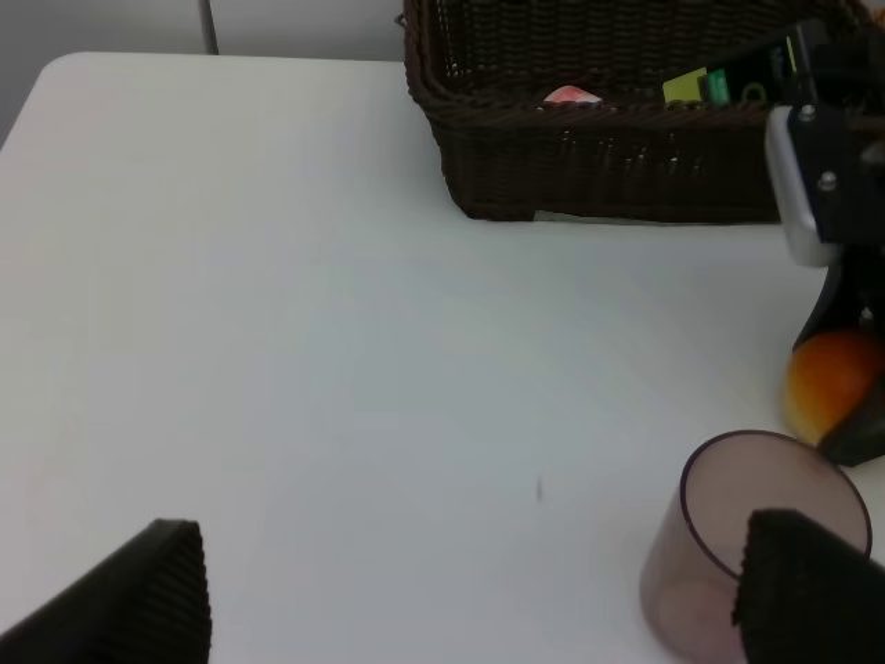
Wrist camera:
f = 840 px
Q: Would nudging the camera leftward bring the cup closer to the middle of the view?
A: No
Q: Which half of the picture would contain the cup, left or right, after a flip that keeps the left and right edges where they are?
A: Right
